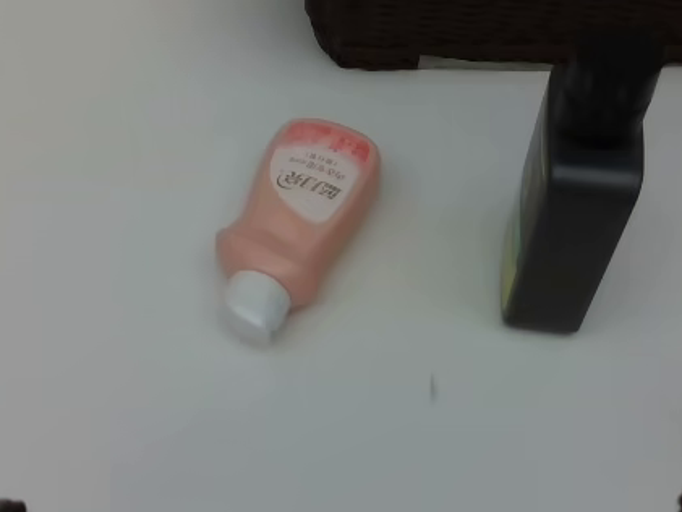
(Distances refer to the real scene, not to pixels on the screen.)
* **dist pixel <271, 182> to pixel <583, 73>:** 0.155 m
* **range to pixel <423, 73>:** 0.531 m
* **pixel <331, 72> depth:** 0.528 m
* **more distant of pixel <583, 73> / pixel <140, 251>:** Pixel <140, 251>
* **pixel <386, 180> observed depth:** 0.485 m
* **distance from pixel <140, 251> to pixel <386, 180>:** 0.125 m
